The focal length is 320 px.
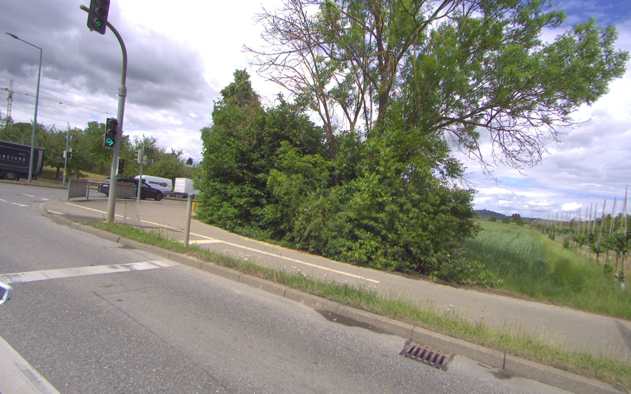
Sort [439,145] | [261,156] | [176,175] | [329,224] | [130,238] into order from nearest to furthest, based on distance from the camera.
[130,238] < [329,224] < [439,145] < [261,156] < [176,175]

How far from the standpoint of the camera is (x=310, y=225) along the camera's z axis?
10443mm

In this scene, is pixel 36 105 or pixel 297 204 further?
pixel 36 105

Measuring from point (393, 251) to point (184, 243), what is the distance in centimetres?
622

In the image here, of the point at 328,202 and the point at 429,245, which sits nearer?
the point at 429,245

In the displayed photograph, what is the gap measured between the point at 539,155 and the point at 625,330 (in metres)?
4.43

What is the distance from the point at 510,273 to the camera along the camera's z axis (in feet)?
39.7

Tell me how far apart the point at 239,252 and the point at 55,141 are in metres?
44.4

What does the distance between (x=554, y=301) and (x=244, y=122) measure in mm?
11921

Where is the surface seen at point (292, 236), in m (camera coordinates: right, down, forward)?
(-0.88, 1.05, 11.61)

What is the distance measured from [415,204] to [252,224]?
6584 millimetres

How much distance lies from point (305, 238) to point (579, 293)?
32.8 ft

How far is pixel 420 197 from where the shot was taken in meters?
10.3

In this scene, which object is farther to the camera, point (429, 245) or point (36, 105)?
point (36, 105)

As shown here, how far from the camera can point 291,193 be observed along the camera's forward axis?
1163 cm

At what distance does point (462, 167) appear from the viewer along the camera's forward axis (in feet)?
37.2

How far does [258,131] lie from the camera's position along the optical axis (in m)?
13.8

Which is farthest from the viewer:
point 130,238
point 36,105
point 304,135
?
point 36,105

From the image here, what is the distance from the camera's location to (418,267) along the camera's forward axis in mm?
10443

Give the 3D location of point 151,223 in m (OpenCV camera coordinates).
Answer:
(-6.18, 0.62, 12.15)

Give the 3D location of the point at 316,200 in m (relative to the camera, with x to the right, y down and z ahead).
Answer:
(-0.02, -0.20, 11.41)

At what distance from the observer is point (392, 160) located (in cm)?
1040

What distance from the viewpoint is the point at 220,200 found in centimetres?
1397
